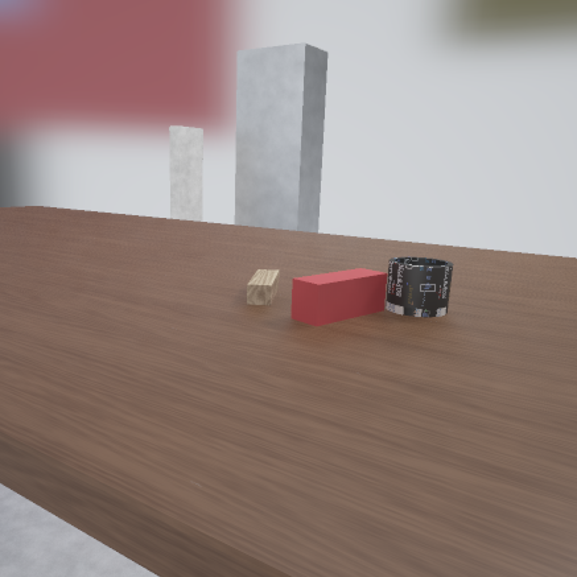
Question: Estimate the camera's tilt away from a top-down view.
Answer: Approximately 78°.

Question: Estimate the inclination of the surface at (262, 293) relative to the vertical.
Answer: Approximately 0°.

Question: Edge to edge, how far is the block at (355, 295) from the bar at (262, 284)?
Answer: Approximately 5cm.

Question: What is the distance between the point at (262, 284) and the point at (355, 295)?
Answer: Approximately 9cm.

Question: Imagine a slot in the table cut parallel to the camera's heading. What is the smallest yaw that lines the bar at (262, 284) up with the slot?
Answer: Approximately 4°.

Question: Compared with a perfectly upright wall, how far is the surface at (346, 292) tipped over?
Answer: Approximately 0°.

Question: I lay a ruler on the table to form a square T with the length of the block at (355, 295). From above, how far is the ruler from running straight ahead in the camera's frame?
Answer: Approximately 44°.

